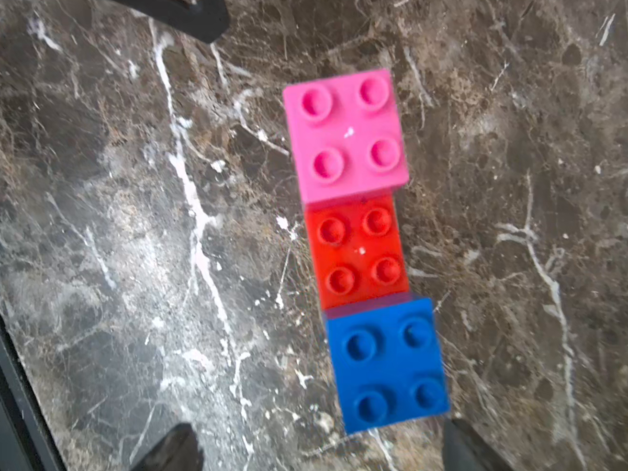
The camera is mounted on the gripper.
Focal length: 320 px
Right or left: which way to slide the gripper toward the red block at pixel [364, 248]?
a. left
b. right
b

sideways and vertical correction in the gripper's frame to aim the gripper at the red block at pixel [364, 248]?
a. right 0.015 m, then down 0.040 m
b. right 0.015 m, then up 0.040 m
b

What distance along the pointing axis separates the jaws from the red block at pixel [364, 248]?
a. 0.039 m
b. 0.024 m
a

